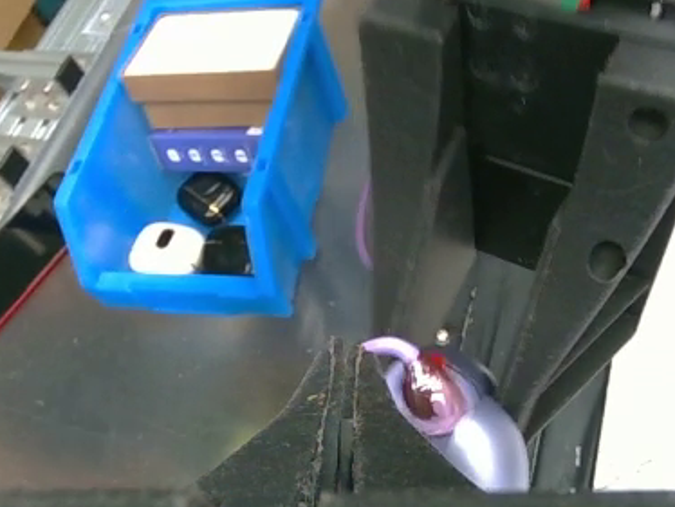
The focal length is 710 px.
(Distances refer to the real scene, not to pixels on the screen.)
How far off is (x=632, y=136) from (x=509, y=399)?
6.8 centimetres

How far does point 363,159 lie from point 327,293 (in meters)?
0.12

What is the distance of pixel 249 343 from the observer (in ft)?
1.71

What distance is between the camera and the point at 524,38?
0.486 feet

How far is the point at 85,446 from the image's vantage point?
1.675 ft

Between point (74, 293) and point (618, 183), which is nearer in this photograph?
point (618, 183)

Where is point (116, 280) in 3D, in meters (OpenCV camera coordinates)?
(-0.154, 0.019, 0.506)

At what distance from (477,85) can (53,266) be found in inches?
20.46

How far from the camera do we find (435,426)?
0.14 meters

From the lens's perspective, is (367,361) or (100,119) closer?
(367,361)

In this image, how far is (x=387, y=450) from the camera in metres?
0.09

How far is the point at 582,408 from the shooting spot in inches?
17.24

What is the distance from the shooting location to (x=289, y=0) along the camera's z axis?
21.42 inches

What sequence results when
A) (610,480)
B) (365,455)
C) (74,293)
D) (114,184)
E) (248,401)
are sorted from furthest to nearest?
(74,293) → (114,184) → (248,401) → (610,480) → (365,455)

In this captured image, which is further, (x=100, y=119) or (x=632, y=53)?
(x=100, y=119)

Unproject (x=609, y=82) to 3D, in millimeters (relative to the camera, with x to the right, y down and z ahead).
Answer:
(51, -32, 131)

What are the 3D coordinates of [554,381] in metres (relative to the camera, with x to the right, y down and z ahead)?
(0.061, 0.036, 0.193)

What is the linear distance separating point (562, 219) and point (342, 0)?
0.59m

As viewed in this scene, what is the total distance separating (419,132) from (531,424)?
0.09 m

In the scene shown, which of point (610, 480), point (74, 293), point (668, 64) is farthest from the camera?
point (74, 293)

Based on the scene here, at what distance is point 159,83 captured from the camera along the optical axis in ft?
1.74

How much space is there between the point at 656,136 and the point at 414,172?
5.5 cm

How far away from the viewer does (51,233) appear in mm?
622
